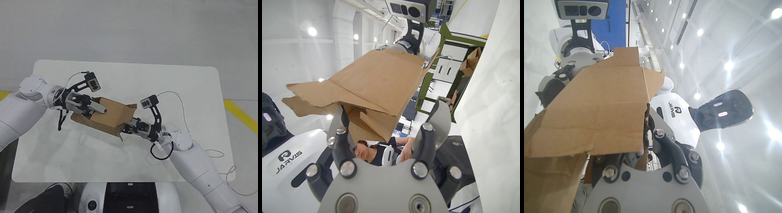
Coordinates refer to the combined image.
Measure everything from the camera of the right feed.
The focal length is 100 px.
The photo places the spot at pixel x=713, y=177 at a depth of 3.68 metres.
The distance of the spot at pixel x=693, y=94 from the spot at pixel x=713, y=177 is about 3.61 metres.
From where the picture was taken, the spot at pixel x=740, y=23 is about 2.65 metres away.
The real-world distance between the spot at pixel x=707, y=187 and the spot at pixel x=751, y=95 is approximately 3.91 metres.
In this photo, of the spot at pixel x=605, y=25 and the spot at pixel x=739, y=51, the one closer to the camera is the spot at pixel x=605, y=25.
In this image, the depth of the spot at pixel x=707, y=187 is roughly 3.78 metres.
